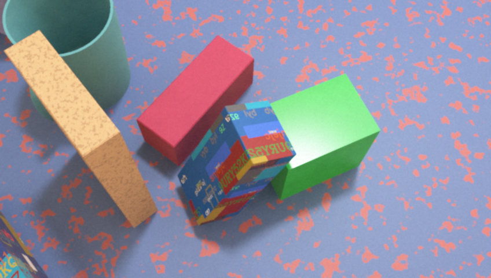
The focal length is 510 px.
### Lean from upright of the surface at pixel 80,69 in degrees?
2 deg

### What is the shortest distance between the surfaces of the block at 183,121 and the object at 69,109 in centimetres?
3.0 cm

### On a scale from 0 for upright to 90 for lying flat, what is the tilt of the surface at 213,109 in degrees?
0 deg

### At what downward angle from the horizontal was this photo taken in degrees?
66 deg

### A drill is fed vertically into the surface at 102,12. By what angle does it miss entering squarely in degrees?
87 deg

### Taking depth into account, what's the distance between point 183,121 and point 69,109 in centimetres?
14.8 cm

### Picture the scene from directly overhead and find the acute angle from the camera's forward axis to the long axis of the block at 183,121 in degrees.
35 deg

